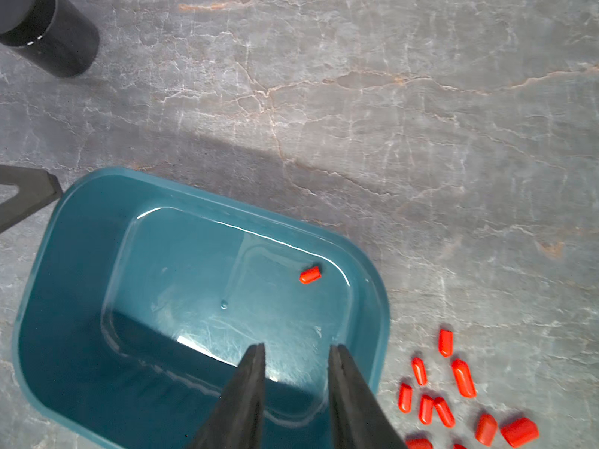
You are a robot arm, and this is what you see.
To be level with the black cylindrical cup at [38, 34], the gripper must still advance 19.0 cm.
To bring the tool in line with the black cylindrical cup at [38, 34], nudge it left.
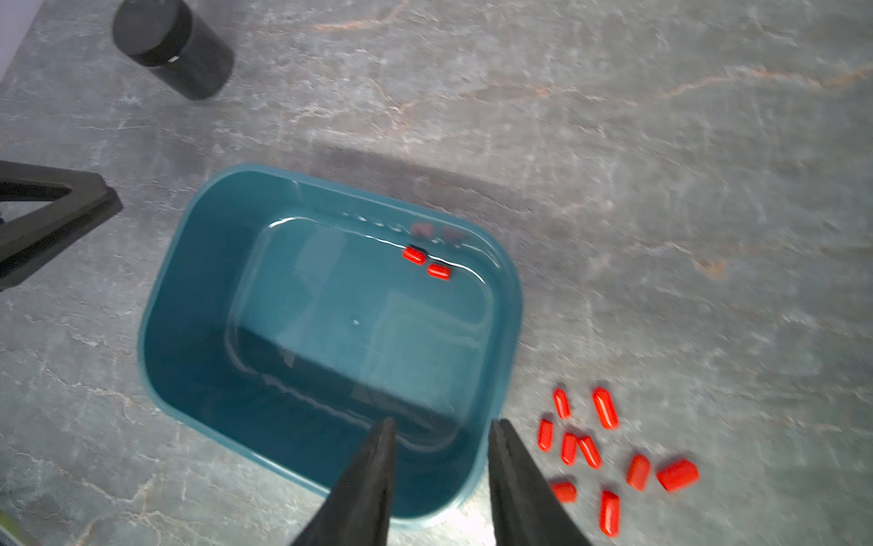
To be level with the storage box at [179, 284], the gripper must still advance 13.0 cm.
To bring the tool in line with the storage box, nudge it left.
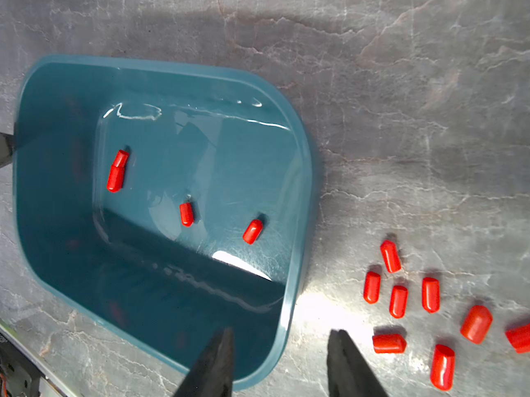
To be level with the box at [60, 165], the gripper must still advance 16.3 cm.
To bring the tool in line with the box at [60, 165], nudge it left.
